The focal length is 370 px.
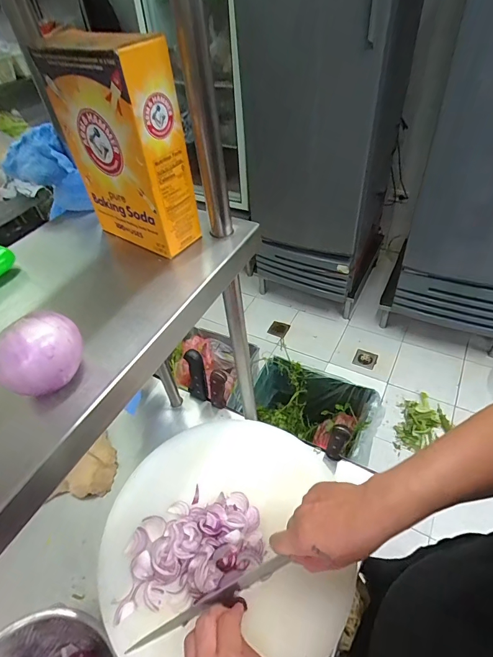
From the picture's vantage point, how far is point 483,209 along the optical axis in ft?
4.144

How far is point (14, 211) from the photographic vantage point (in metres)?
1.853

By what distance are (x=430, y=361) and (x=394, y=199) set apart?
3.518 feet

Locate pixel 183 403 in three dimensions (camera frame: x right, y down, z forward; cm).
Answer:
(-14.1, 16.7, 81.7)

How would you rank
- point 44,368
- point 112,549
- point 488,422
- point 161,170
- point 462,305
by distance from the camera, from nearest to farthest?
point 44,368, point 161,170, point 488,422, point 112,549, point 462,305

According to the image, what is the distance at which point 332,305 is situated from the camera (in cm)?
226.4

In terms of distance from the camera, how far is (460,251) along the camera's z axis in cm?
143.4

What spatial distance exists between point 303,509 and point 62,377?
1.092 feet

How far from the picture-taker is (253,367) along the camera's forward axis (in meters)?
1.168

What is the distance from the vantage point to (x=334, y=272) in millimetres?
1815

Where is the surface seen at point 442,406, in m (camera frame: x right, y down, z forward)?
(0.873, 0.347, 1.629)

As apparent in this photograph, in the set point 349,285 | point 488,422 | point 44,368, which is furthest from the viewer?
point 349,285

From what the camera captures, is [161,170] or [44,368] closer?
[44,368]

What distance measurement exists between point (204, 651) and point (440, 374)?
5.652ft

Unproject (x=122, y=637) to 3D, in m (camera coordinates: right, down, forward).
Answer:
(-0.155, 0.385, 0.455)

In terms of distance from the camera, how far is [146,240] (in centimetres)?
37.9

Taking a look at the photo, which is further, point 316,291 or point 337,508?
point 316,291

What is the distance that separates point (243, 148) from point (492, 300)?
145.0 cm

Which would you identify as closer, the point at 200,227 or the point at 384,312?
the point at 200,227

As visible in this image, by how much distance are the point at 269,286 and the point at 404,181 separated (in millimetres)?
1008

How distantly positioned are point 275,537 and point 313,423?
78.1cm

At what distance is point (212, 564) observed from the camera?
0.503 metres

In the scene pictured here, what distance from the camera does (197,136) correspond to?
0.332 m
